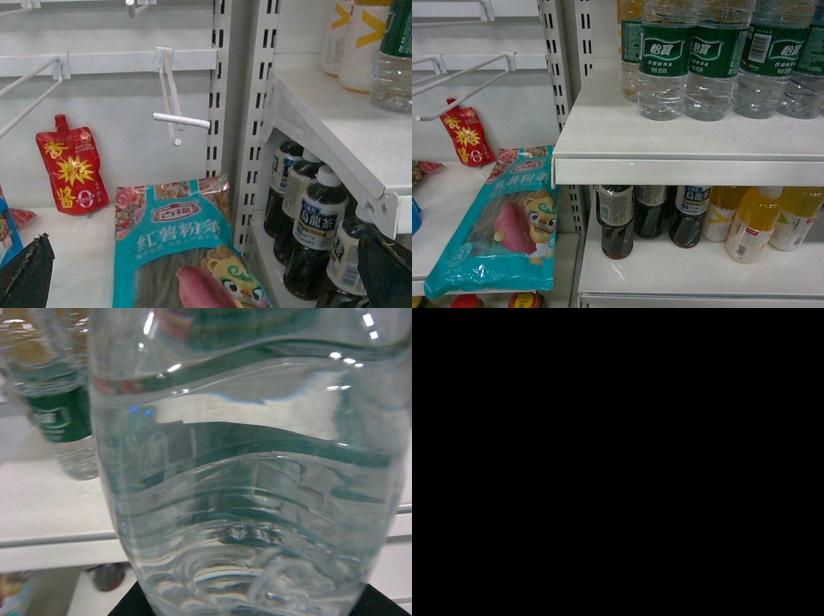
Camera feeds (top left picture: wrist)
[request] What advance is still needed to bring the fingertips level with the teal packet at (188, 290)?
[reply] Along where the gripper points, the separation between its tips and the teal packet at (188, 290) is 0.232m.
